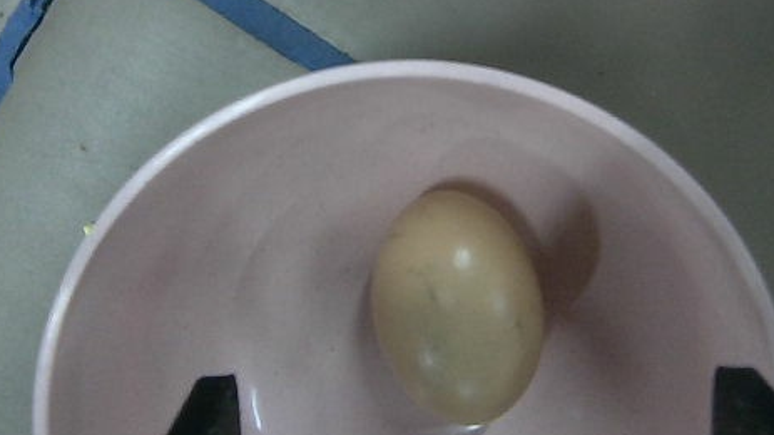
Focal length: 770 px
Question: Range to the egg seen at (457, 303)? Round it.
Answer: The depth is 0.18 m.

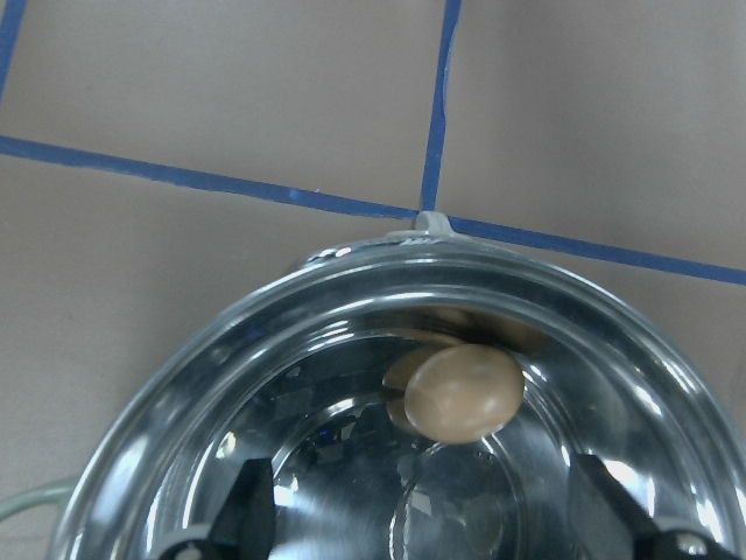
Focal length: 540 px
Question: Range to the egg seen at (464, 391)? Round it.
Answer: The depth is 0.23 m.

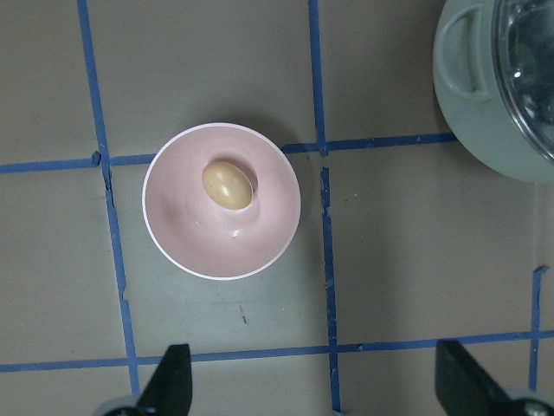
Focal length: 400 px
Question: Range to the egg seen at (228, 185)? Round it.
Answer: The depth is 0.40 m.

